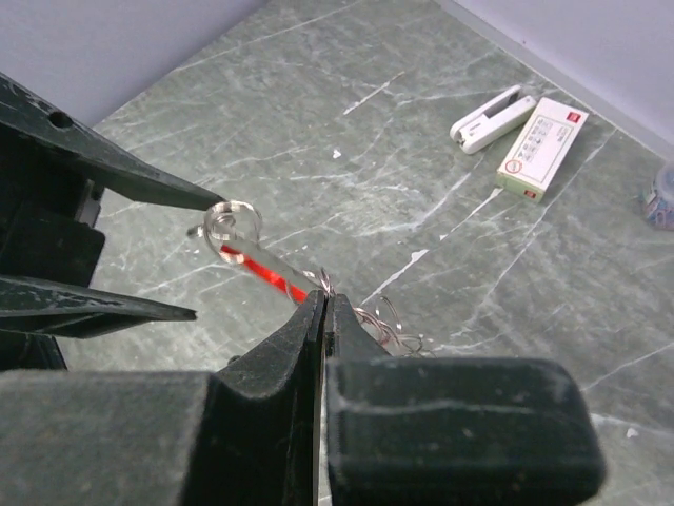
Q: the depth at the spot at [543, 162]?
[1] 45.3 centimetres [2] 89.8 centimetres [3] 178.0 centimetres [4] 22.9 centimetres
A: [1]
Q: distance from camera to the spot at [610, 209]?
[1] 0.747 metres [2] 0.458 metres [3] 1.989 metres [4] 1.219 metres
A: [2]
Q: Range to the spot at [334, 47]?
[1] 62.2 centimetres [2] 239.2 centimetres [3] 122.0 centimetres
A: [1]
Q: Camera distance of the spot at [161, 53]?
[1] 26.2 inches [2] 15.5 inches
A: [1]
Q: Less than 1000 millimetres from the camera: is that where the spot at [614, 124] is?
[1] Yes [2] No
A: [1]
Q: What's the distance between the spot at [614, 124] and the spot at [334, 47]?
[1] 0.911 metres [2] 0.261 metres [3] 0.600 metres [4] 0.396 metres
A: [4]
